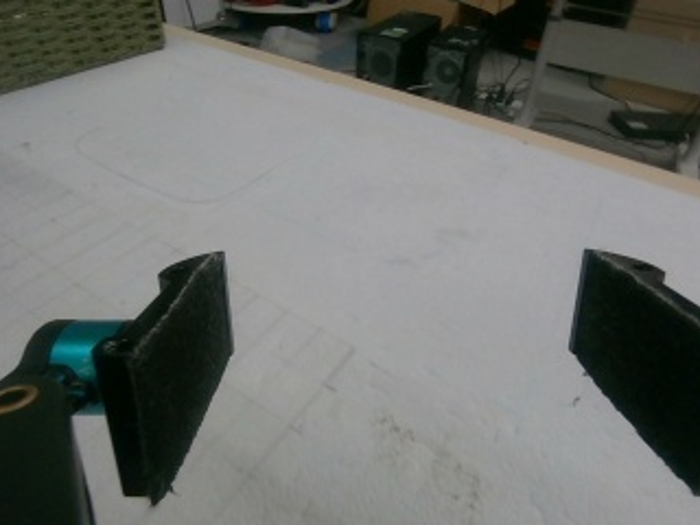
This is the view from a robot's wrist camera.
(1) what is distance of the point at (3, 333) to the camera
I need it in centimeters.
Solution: Depth: 21.4cm.
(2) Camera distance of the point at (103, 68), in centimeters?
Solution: It's roughly 46.1cm from the lens.
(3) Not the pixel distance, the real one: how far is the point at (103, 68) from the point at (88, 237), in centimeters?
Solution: 27.6cm
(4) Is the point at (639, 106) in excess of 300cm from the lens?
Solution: No
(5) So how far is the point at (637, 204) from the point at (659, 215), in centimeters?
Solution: Approximately 1.6cm.
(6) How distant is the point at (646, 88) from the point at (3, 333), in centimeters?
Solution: The distance is about 260.4cm.
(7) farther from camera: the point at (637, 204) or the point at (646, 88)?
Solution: The point at (646, 88), it's more distant.
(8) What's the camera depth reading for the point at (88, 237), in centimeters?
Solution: It's 26.9cm away.
